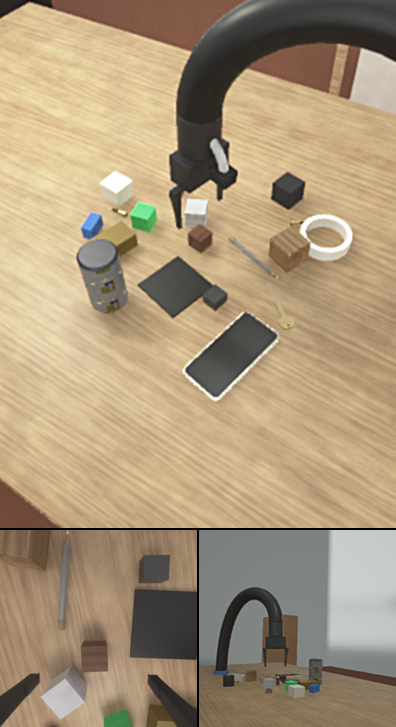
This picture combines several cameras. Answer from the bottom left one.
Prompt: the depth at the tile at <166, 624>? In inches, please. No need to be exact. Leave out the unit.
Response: 8

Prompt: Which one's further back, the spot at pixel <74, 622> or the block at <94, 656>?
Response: spot at pixel <74, 622>

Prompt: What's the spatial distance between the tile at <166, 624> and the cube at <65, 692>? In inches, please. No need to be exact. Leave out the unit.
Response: 6

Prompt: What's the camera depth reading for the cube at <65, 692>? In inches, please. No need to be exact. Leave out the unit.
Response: 7

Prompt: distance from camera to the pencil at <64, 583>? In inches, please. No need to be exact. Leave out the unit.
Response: 7

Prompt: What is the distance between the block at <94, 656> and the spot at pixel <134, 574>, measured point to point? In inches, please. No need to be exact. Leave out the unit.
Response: 5

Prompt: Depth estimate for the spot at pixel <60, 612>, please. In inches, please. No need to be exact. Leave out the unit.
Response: 7

